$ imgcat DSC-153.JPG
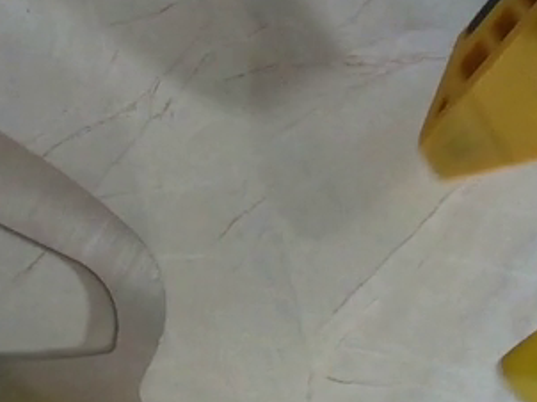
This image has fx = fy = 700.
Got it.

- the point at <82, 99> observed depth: 18 centimetres
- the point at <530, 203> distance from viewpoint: 23 centimetres
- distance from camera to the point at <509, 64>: 18 centimetres
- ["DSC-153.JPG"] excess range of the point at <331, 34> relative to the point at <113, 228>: 4 centimetres
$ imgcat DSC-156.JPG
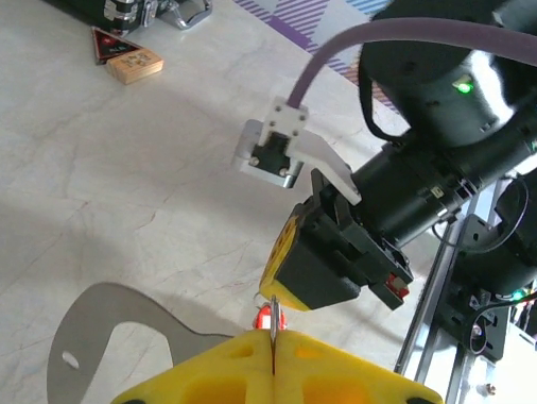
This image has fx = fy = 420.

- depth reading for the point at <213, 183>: 41 centimetres
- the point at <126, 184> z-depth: 37 centimetres
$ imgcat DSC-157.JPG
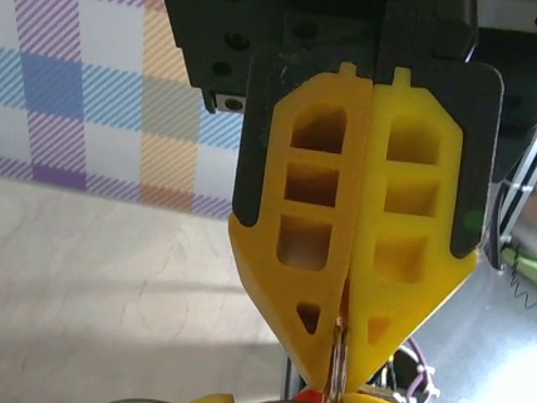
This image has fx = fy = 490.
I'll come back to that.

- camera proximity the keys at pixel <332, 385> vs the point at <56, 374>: the keys at pixel <332, 385>
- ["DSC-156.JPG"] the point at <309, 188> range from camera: 46 centimetres
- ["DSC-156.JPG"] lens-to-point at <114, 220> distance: 34 centimetres
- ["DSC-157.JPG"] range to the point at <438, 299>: 10 centimetres
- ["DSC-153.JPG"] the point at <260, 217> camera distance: 19 centimetres
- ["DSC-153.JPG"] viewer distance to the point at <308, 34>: 21 centimetres
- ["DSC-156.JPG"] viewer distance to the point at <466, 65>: 16 centimetres
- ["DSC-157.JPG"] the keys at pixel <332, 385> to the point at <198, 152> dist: 69 centimetres
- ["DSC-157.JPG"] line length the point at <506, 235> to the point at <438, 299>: 72 centimetres
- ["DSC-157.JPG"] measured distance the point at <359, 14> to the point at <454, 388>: 50 centimetres
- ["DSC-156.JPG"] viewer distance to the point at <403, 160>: 24 centimetres
